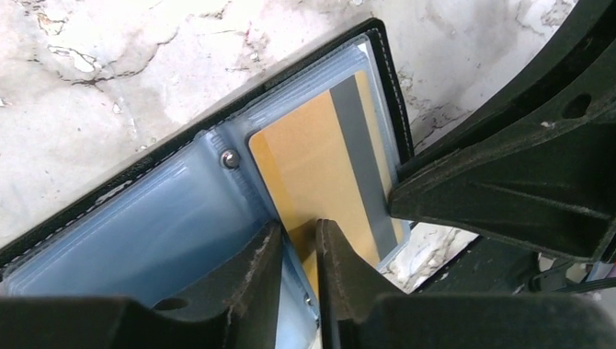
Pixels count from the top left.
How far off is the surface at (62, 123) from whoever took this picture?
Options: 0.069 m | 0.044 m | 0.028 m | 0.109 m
0.109 m
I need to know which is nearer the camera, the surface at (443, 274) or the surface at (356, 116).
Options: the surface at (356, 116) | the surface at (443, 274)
the surface at (356, 116)
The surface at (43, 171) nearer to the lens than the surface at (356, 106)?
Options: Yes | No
Yes
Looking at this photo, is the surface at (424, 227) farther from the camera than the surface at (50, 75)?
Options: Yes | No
Yes
